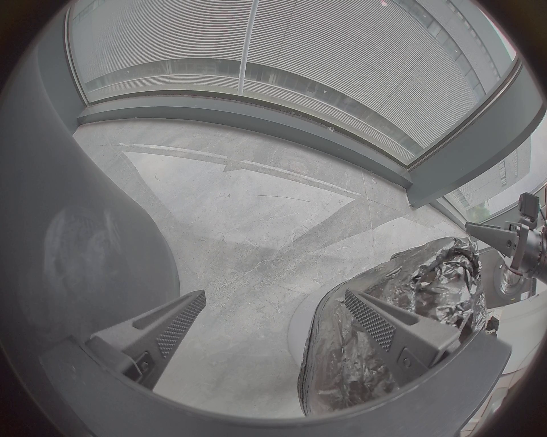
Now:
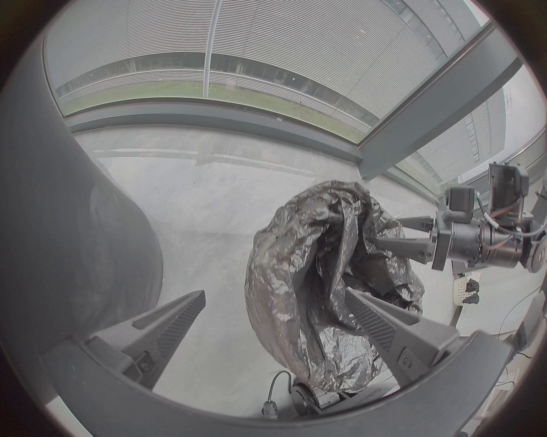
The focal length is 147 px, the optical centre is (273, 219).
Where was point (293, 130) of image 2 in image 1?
[346, 144]
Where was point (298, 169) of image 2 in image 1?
[349, 190]
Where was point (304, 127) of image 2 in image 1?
[356, 141]
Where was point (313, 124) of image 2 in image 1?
[365, 139]
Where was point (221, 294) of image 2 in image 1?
[250, 341]
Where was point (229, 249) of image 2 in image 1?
[266, 286]
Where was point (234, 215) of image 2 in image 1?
[275, 243]
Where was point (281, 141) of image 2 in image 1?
[331, 155]
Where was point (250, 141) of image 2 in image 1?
[297, 151]
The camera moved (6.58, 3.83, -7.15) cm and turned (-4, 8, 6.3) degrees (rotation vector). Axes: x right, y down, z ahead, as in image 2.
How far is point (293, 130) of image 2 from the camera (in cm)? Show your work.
Match in image 1: (346, 144)
Lens distortion: too large to triangulate
Depth by eye ≈ 46.9 cm
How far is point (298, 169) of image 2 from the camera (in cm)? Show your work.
Match in image 1: (349, 190)
Lens distortion: too large to triangulate
Depth by eye ≈ 47.3 cm
